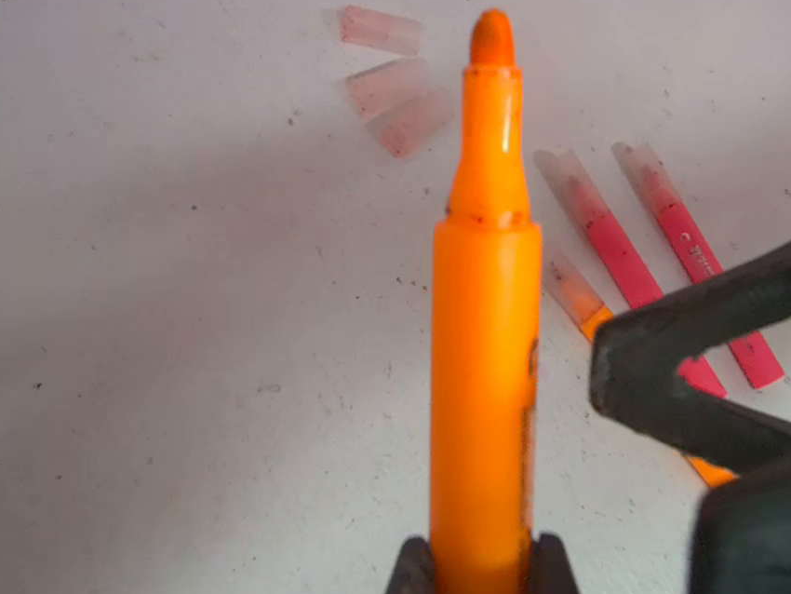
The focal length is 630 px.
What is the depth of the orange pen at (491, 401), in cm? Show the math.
Physical span ≈ 1.4 cm
Edge pixels: (432, 400), (533, 402)
Apparent span = √((533 - 432)² + (402 - 400)²) = 101 px
Distance = focal length × physical span / apparent span = 630 × 1.4 / 101 = 8.7 cm
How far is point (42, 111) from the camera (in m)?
0.217
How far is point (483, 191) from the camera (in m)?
0.081
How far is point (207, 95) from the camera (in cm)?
24.7
